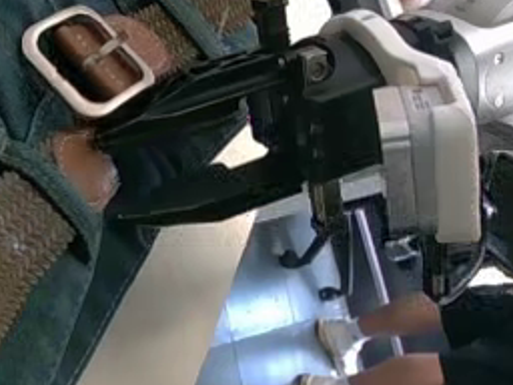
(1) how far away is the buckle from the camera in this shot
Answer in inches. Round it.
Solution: It's about 11 in away.
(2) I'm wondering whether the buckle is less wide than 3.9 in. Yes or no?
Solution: Yes
